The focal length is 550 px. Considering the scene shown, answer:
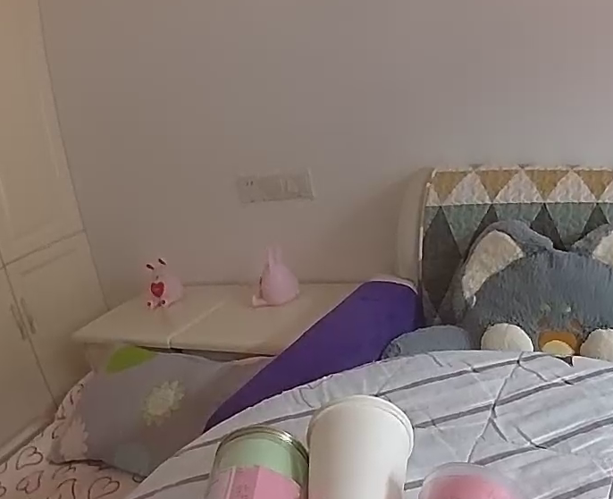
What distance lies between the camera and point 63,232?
2.011m

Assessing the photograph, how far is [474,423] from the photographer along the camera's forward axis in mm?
407

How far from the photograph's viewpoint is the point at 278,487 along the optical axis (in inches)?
11.78

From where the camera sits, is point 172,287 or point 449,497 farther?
point 172,287

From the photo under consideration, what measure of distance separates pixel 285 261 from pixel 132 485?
775 mm

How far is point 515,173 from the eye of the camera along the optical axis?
1132 millimetres

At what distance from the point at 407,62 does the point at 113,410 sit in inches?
42.45

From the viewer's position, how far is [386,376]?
0.511 m

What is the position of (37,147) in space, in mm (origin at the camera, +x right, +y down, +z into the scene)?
(-1017, -441, 1920)

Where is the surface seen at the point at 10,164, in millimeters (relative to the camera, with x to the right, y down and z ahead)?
(-1082, -370, 1820)

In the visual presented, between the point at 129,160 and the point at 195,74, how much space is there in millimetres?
425

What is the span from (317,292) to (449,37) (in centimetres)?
75.8

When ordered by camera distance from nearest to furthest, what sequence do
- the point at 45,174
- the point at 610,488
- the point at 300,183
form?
the point at 610,488 → the point at 300,183 → the point at 45,174

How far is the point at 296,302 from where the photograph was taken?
147.0 cm

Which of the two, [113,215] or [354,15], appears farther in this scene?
[113,215]

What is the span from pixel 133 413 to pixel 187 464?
839 mm

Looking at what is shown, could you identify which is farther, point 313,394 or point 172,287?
point 172,287

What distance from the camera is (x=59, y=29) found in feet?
6.085

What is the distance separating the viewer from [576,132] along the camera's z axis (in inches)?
43.41

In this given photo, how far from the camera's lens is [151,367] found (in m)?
1.306

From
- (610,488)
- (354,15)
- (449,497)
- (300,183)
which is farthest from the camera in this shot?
(300,183)

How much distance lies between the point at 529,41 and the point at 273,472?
111.8 centimetres

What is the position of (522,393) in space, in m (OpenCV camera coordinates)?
(0.184, 0.117, 0.433)
